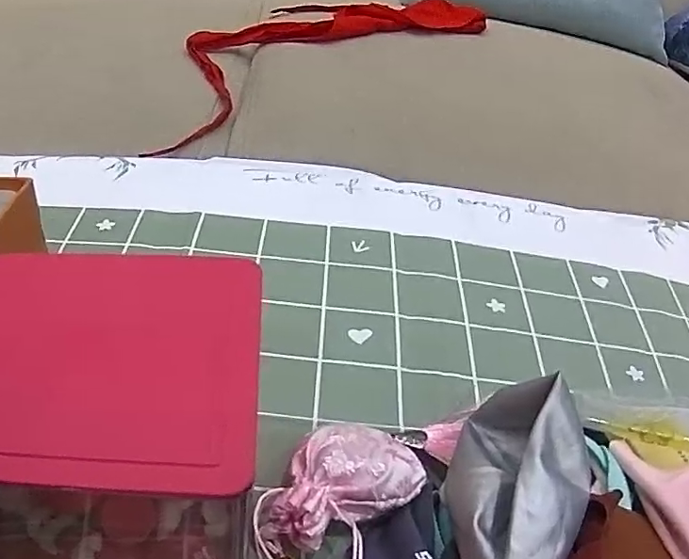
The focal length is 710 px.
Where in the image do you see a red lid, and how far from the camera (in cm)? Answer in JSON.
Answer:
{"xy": [94, 369], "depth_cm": 22.3}

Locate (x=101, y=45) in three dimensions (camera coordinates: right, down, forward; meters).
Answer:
(-0.280, -0.296, 0.797)

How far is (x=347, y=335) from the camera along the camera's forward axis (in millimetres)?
425

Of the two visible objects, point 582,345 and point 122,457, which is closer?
point 122,457

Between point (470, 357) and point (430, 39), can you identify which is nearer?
point (470, 357)

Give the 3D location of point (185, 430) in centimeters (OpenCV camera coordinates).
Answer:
(-4.8, 4.6, 20.7)

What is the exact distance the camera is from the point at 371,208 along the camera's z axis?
0.546 metres

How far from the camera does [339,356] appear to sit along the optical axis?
41.0 centimetres

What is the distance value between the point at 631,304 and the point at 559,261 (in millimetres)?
64

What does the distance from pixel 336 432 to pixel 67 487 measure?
0.159 m

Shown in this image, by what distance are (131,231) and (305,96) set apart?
0.295 m

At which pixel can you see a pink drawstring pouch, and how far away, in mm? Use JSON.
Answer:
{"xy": [351, 477], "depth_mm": 301}

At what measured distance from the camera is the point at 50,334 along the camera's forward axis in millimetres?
233

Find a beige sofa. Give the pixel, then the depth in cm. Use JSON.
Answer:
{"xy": [68, 57], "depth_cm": 76.8}

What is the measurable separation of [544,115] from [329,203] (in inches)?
13.00

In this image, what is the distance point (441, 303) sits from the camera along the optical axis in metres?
0.462

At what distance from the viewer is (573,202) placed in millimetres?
622

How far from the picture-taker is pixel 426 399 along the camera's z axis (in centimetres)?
39.1

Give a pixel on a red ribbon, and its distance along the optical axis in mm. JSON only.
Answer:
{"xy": [331, 24], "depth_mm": 810}

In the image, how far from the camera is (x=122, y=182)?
0.543 m

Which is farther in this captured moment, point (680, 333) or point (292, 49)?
point (292, 49)
